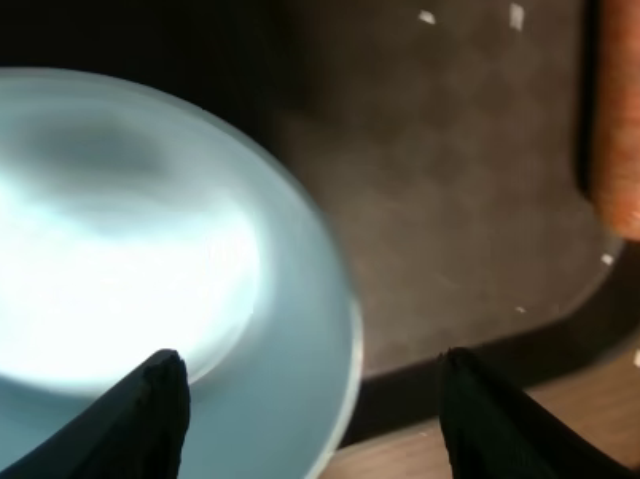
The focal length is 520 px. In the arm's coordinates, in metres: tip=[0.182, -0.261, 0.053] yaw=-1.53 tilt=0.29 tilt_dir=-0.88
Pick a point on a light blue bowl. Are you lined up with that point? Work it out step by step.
Light blue bowl: at (5, 185)
Spot straight below the gripper: (263, 272)
Gap right in the image ≈ -0.061 m
Gap up in the image ≈ 0.027 m
Image right, in the arm's axes = (cos(yaw), sin(yaw)) = (cos(-1.53), sin(-1.53)) = (0.041, -0.999)
Image up, in the arm's axes = (-sin(yaw), cos(yaw)) = (0.999, 0.041)
Move = gap right * image right + gap up * image up = -0.061 * (0.041, -0.999) + 0.027 * (0.999, 0.041) = (0.024, 0.062) m
New position = tip + move = (0.182, -0.261) + (0.024, 0.062) = (0.206, -0.199) m
Length of the move = sqrt(0.024^2 + 0.062^2) = 0.066 m
Lined up (within 0.02 m)? 0.066 >= 0.02, so no
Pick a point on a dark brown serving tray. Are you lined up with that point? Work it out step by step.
Dark brown serving tray: at (242, 7)
Spot straight below the gripper: (263, 272)
Gap right in the image ≈ -0.002 m
Gap up in the image ≈ 0.068 m
Image right, in the arm's axes = (cos(yaw), sin(yaw)) = (cos(-1.53), sin(-1.53)) = (0.041, -0.999)
Image up, in the arm's axes = (-sin(yaw), cos(yaw)) = (0.999, 0.041)
Move = gap right * image right + gap up * image up = -0.002 * (0.041, -0.999) + 0.068 * (0.999, 0.041) = (0.068, 0.005) m
New position = tip + move = (0.182, -0.261) + (0.068, 0.005) = (0.250, -0.256) m
Length of the move = sqrt(0.068^2 + 0.005^2) = 0.068 m
Lined up (within 0.02 m)? 0.068 >= 0.02, so no
